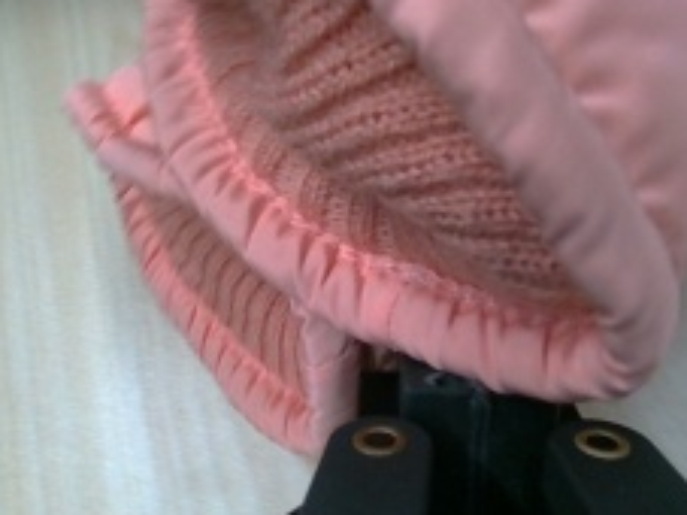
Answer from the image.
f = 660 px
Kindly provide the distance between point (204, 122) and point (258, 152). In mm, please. A string stretched from point (204, 122) to point (258, 152) would measure 9 millimetres.
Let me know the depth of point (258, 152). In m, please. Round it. Point (258, 152) lies at roughly 0.08 metres from the camera.
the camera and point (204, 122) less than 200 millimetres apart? Yes
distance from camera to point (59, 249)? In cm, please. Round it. In this image, the depth of point (59, 249) is roughly 18 centimetres.
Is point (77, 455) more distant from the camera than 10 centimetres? Yes
